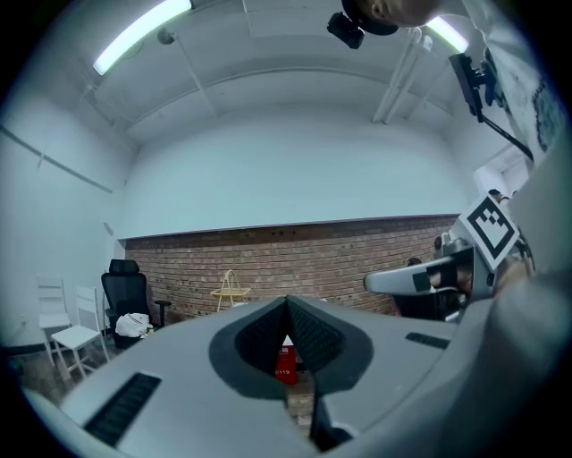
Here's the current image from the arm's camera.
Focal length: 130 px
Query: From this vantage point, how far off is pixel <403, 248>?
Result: About 119 cm.
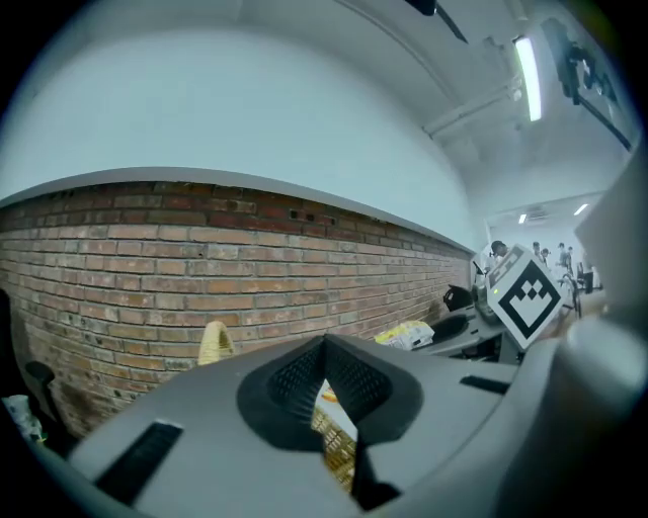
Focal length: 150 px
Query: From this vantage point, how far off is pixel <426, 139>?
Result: About 130 cm.
